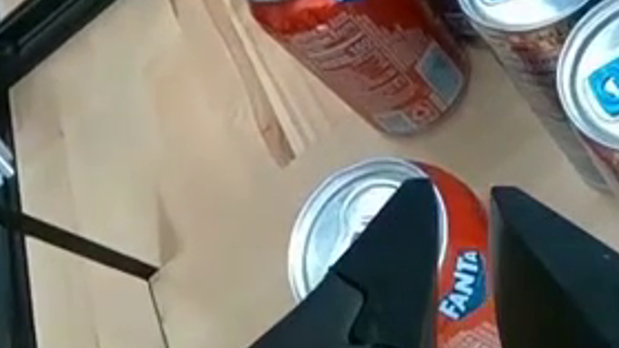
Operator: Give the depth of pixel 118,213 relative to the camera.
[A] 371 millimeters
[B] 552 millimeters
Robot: B
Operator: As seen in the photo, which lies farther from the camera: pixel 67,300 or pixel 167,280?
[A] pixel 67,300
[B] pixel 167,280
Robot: A
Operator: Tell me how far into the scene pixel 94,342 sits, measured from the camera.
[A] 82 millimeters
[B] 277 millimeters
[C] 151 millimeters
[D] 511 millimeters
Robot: D
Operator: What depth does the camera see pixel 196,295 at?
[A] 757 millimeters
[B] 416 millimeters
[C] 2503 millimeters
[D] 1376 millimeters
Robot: B
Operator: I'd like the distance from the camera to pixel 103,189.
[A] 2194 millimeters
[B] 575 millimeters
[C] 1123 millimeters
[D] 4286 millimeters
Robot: B
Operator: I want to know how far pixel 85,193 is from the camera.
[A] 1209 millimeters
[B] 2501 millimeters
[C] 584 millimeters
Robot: C
